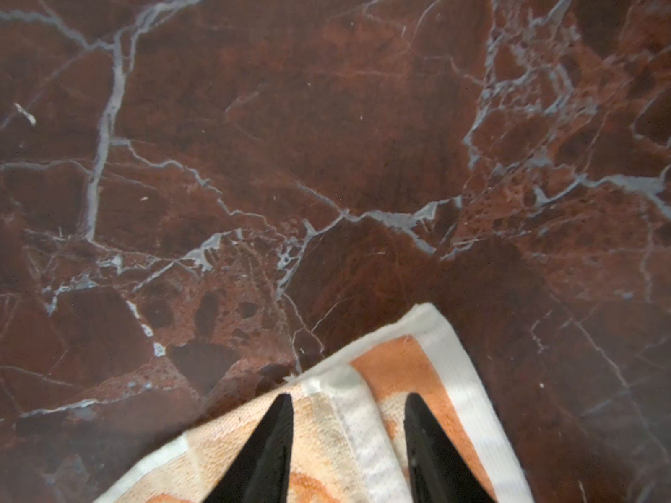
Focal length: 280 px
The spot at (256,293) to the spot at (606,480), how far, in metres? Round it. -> 0.16
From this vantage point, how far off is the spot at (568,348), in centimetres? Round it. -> 11
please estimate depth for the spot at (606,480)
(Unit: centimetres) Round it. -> 11
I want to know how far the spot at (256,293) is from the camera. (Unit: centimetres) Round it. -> 12
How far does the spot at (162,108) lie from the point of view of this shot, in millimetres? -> 121
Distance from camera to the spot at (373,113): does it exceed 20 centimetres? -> no
